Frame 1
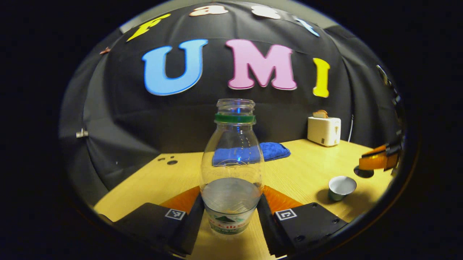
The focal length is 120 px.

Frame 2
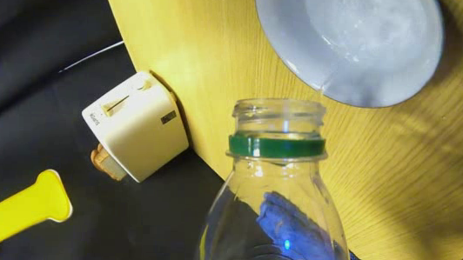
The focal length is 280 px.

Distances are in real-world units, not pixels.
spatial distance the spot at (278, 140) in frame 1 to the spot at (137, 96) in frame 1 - 783 millimetres.
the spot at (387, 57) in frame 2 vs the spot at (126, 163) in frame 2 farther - The spot at (126, 163) in frame 2.
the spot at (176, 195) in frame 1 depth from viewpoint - 246 millimetres.
